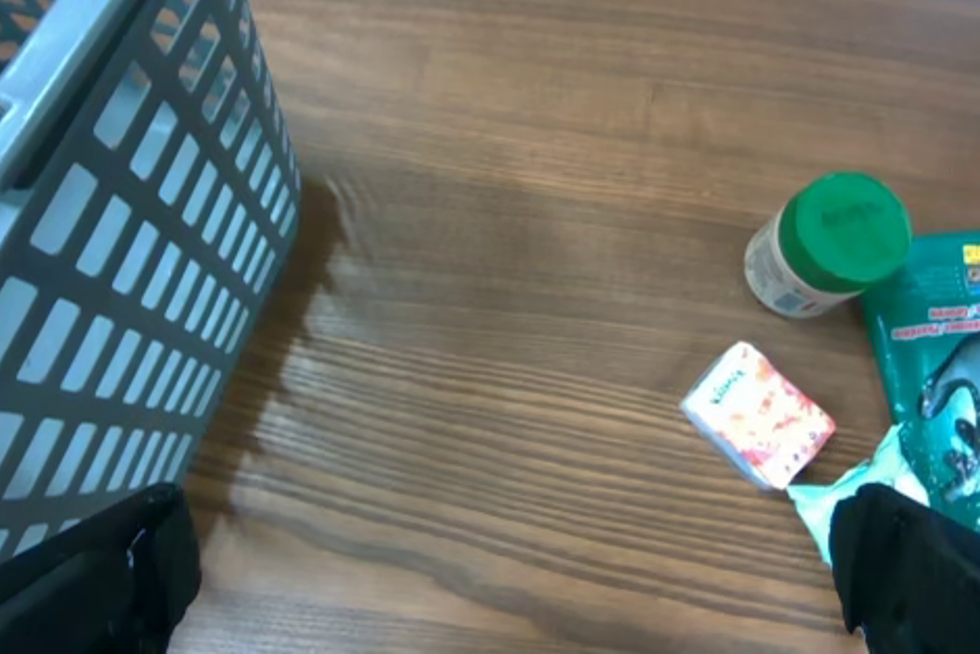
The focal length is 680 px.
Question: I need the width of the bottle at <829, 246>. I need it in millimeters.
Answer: 65 mm

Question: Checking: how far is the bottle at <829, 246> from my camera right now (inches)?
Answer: 14.4 in

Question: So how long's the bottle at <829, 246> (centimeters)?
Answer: 9.8 cm

